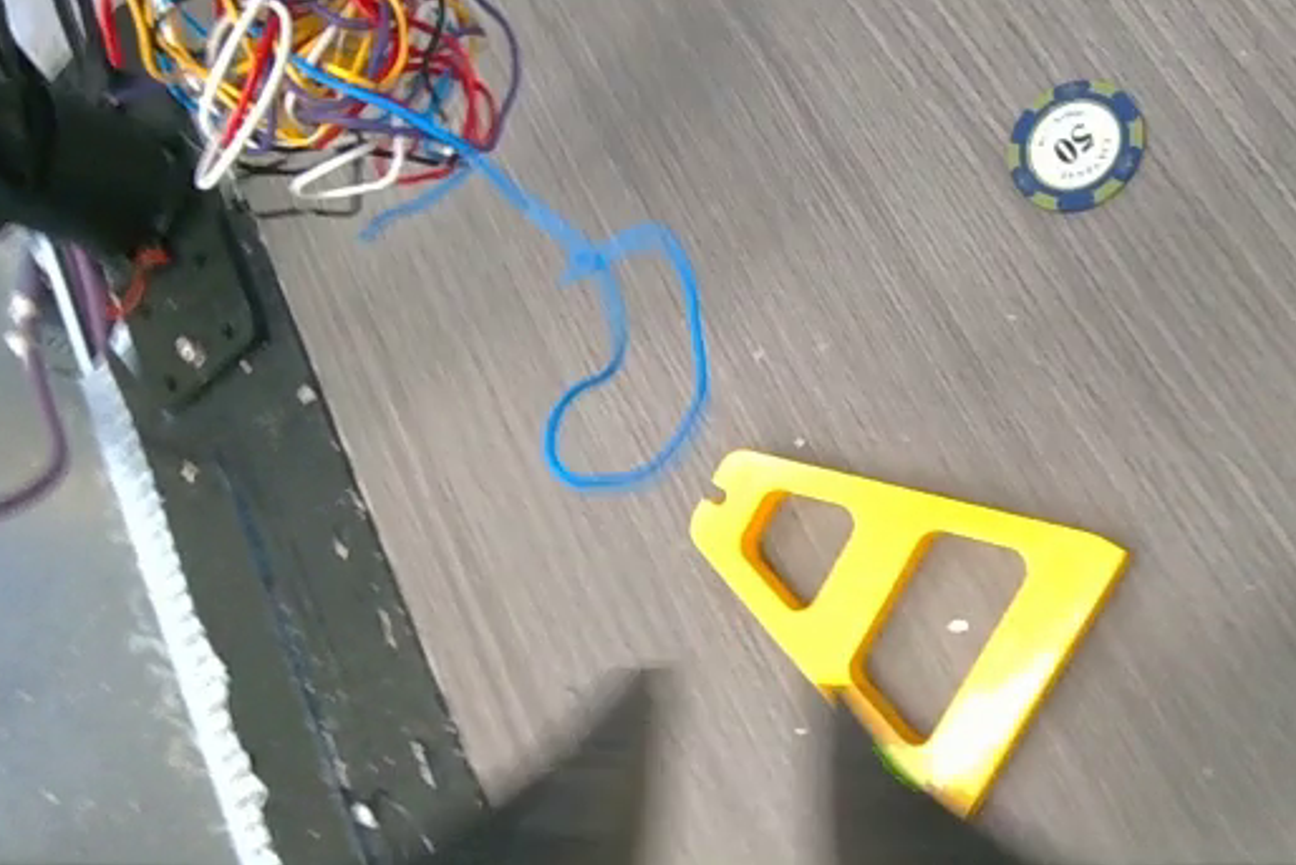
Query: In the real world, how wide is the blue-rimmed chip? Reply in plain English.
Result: 3.9cm wide.
